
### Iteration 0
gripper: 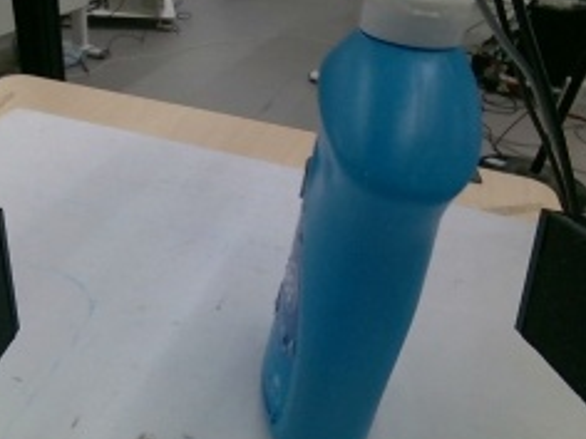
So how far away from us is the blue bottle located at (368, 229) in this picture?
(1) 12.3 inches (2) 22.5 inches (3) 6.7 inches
3
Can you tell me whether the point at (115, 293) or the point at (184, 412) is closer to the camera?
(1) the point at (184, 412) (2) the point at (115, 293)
1
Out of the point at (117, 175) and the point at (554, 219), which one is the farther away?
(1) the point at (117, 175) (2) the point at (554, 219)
1
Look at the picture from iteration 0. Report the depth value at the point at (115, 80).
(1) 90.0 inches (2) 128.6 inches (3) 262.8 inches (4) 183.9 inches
1
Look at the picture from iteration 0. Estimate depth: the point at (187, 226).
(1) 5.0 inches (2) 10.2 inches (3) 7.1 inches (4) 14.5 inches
4

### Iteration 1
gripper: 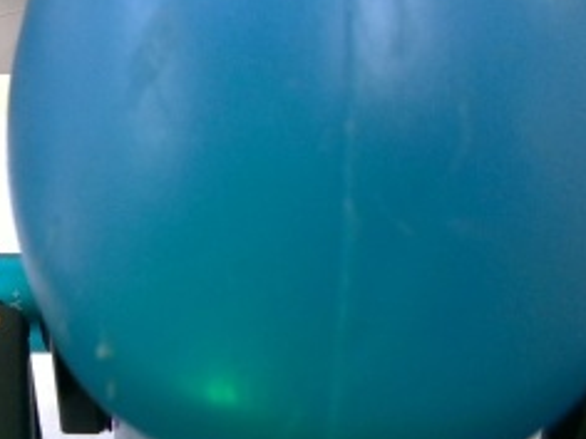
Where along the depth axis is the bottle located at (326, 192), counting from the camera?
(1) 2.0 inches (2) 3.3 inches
1
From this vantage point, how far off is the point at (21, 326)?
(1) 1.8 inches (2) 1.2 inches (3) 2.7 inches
3
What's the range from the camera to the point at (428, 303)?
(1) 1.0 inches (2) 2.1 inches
2

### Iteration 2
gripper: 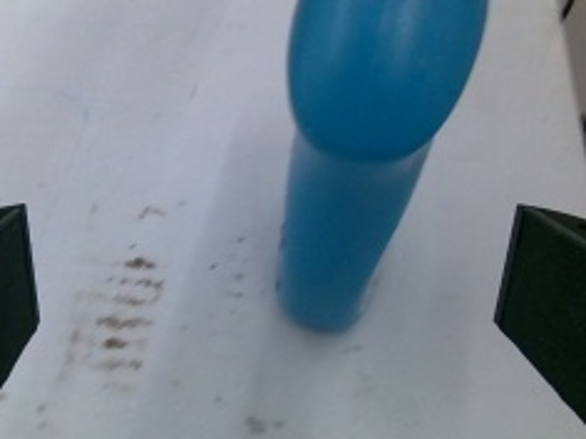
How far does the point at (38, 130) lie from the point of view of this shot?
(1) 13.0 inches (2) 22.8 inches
1
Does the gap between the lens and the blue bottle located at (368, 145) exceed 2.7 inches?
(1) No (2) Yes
2
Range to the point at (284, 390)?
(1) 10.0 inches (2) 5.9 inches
1

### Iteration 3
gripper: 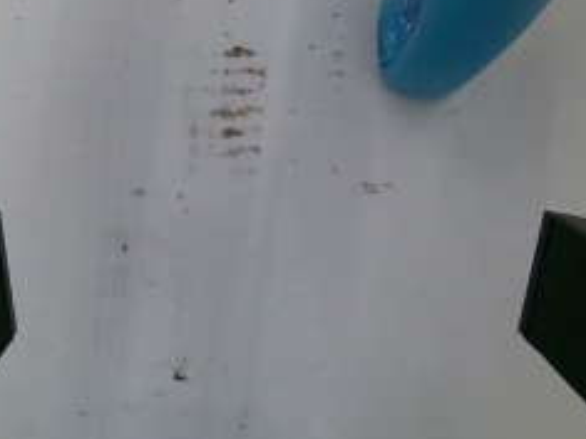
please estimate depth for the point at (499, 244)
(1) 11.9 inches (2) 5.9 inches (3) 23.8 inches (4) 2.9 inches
1
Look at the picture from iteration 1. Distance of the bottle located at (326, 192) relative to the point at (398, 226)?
0.3 inches
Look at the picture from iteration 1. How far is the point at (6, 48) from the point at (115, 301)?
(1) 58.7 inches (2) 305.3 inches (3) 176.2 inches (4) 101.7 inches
4

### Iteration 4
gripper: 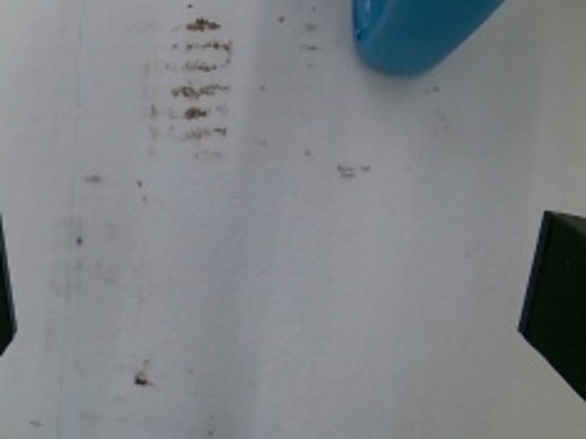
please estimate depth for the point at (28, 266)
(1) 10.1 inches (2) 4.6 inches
1

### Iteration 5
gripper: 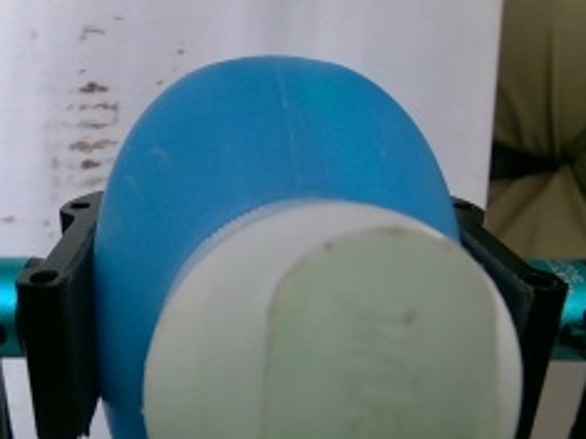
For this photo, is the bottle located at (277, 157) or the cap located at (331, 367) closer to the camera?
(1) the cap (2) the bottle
1
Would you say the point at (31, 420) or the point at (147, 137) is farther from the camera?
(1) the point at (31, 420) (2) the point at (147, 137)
1
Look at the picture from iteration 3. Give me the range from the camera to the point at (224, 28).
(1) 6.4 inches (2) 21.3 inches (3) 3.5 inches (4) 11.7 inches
4
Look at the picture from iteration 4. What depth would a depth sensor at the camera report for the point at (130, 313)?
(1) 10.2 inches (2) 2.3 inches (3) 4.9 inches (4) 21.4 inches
1
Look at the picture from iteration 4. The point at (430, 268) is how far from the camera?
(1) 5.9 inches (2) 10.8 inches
2
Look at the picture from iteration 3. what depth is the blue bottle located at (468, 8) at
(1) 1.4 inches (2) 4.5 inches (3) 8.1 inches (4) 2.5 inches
3
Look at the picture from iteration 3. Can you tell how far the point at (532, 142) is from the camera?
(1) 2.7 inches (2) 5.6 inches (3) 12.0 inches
3
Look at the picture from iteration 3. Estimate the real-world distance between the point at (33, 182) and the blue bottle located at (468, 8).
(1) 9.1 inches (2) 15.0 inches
1
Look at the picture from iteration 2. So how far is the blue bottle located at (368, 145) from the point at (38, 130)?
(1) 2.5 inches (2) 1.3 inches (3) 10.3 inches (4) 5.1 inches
3
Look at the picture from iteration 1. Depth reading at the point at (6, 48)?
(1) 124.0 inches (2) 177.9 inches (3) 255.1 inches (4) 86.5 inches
4
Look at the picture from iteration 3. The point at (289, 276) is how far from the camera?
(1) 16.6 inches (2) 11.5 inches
2
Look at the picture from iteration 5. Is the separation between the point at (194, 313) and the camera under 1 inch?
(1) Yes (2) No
2
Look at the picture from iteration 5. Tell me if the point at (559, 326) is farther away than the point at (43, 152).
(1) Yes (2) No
2
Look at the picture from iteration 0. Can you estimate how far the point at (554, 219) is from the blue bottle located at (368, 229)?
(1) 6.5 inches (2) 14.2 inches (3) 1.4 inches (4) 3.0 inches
4
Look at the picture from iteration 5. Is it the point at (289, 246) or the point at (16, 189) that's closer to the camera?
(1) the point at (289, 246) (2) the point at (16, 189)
1
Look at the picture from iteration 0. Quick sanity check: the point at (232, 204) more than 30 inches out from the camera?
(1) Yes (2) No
2
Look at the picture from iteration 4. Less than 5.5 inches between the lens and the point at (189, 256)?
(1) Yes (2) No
2
